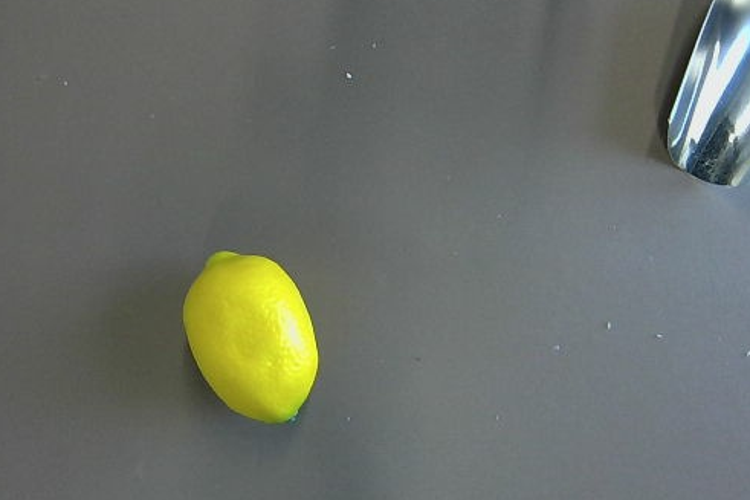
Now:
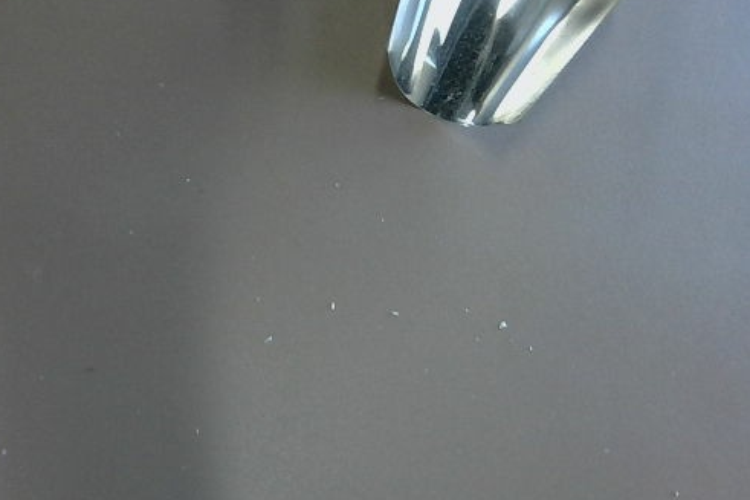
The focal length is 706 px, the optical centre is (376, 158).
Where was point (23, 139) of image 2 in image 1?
[380, 178]
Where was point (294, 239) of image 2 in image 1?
[579, 269]
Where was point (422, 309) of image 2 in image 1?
[681, 335]
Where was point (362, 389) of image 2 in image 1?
[631, 397]
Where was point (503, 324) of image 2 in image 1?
[749, 353]
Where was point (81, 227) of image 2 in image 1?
[418, 247]
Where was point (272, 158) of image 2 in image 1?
[564, 203]
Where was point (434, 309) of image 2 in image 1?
[691, 335]
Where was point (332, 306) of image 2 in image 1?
[608, 326]
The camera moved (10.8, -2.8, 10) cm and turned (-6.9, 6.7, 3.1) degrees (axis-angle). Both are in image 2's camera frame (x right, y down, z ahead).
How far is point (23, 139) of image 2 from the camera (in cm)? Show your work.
Same point in image 1: (380, 178)
Lens distortion: small
With the camera's turn undone = (380, 178) rotated by (6.9, -6.7, -3.1) degrees = (296, 95)
Shift in x = 296 − 23 = 273 px
Pixels from centre = 296 − 376 = -80 px
Depth = (focal length × move right − pixels from centre × move ahead) ÷ shift = (706 × 10.8 − (-80) × 10) ÷ 273 = (7624.8 − (-800)) ÷ 273 = 8424.8 ÷ 273 = 30.9 cm
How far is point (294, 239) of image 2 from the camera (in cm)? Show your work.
Same point in image 1: (579, 269)
Lens distortion: small
With the camera's turn undone = (579, 269) rotated by (6.9, -6.7, -3.1) degrees = (494, 173)
Shift in x = 494 − 294 = 200 px
Pixels from centre = 494 − 376 = 118 px
Depth = (focal length × move right − pixels from centre × move ahead) ÷ shift = (706 × 10.8 − 118 × 10) ÷ 200 = (7624.8 − 1180) ÷ 200 = 6444.8 ÷ 200 = 32.2 cm
